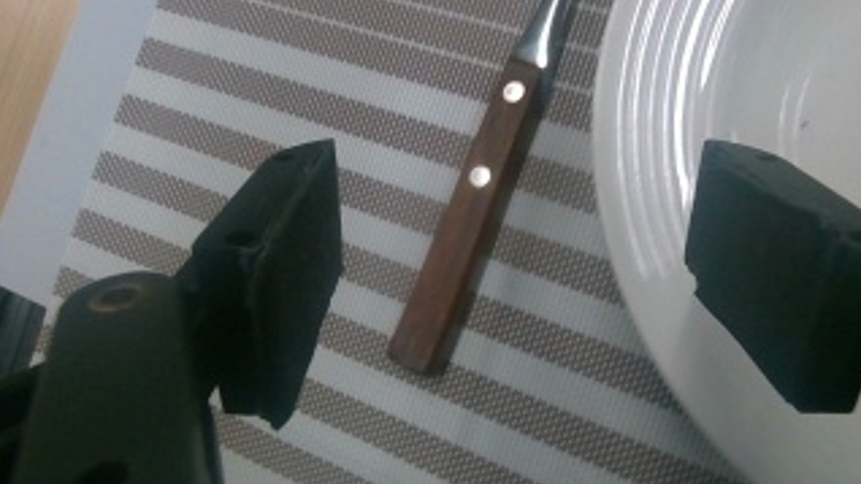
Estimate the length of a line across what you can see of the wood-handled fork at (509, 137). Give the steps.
Real size: about 1.6 cm
Opposite edges: (479, 125), (529, 146)
Size in pixels = sqrt((529 - 479)^2 + (146 - 125)^2) = 54 px
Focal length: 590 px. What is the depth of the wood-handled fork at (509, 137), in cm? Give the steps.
Distance from the camera = focal length * real size / size in pixels = 590 * 1.6 / 54 = 17.5 cm
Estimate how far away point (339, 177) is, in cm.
19.1
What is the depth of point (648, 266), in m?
0.134
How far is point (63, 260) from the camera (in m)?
0.214
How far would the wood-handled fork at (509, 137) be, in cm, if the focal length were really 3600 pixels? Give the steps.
Distance from the camera = focal length * real size / size in pixels = 3600 * 1.6 / 54 = 106.7 cm
